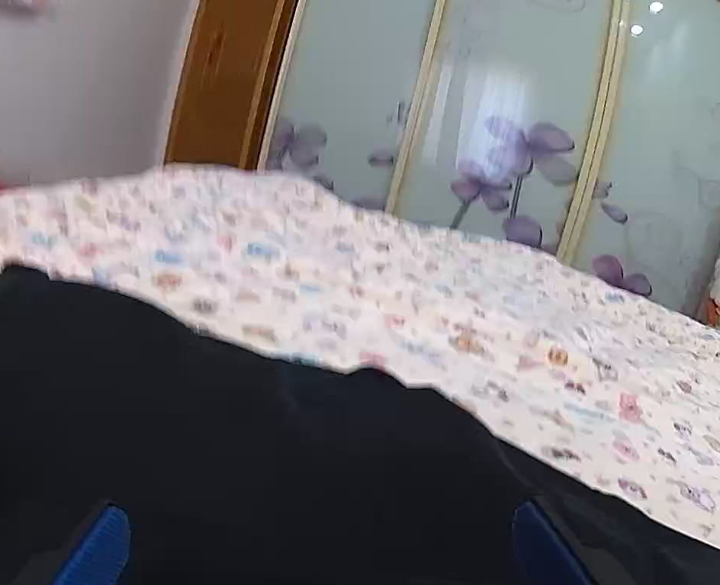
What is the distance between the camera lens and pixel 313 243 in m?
0.722

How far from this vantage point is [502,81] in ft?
6.341

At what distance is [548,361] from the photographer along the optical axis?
17.95 inches

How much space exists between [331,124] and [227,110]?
96.0 centimetres

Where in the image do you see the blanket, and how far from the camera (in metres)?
(477, 327), 0.500 metres

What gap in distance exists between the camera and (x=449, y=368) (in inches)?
15.31

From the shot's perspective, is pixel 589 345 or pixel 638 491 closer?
pixel 638 491

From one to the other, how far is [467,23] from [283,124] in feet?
3.437

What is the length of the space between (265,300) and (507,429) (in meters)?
0.248

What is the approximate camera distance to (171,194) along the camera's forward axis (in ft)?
2.416

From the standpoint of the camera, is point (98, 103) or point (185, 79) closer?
point (98, 103)

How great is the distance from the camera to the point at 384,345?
403 mm

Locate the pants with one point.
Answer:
(210,487)

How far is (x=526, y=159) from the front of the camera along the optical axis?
6.477ft

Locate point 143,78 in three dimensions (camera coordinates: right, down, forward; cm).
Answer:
(-137.3, -148.6, 264.6)

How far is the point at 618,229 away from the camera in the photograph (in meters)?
1.902

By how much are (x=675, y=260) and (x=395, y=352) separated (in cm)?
205.7

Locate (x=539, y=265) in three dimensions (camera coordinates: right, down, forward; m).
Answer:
(0.446, -0.078, 1.112)

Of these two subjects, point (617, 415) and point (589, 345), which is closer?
point (617, 415)
